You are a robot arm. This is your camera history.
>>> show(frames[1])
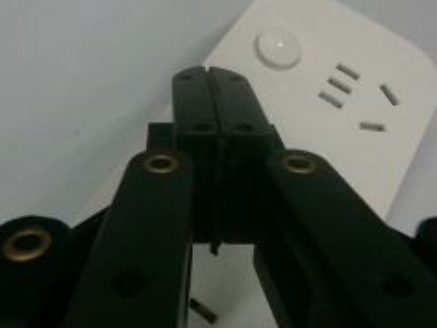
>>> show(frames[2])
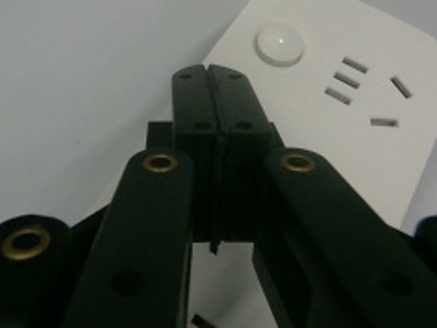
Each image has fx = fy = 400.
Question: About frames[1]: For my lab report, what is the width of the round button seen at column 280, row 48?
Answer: 1.5 cm.

